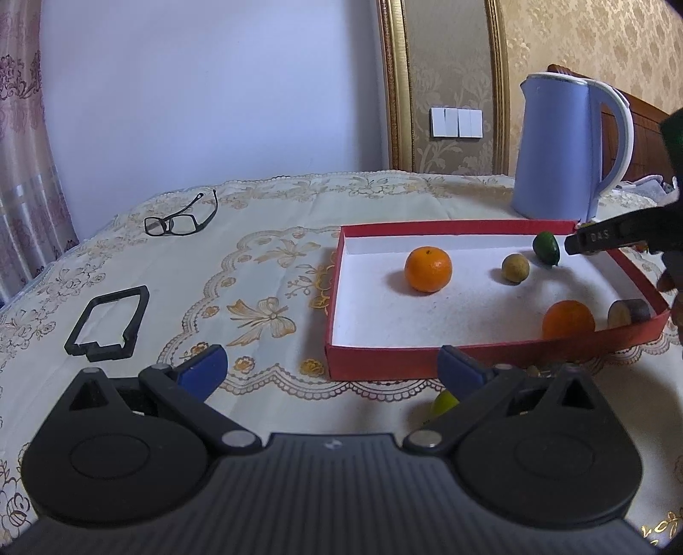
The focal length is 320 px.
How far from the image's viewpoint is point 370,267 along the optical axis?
0.334 meters

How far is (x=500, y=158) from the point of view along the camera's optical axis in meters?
0.889

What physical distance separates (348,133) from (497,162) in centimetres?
49.5

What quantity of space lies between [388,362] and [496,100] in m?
0.979

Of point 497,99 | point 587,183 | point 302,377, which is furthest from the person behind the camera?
point 497,99

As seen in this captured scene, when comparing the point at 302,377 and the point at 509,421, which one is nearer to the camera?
the point at 509,421

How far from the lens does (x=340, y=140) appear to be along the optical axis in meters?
0.946

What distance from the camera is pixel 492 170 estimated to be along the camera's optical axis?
0.918m

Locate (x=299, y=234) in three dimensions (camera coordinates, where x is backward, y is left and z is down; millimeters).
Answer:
(-428, 44, -47)

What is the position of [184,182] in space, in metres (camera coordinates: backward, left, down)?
(-0.969, 0.500, -0.294)

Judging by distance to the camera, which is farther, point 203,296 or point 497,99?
point 497,99

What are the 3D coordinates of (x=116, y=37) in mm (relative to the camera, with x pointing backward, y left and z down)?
(-681, 748, -807)

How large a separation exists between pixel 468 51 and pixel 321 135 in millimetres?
549

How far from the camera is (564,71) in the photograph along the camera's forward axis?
745 millimetres

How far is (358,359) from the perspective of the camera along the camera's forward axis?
19.4cm

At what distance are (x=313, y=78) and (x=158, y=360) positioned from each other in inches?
35.62

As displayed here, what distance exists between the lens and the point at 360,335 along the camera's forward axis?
24.7 centimetres

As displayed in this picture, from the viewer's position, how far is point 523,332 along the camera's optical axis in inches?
8.83

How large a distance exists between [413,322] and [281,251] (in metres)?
0.196

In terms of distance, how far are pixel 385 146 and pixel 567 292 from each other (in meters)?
0.762

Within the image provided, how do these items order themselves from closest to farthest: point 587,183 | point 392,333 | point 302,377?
point 302,377
point 392,333
point 587,183

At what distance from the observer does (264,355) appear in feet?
0.767

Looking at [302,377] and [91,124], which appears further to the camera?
[91,124]
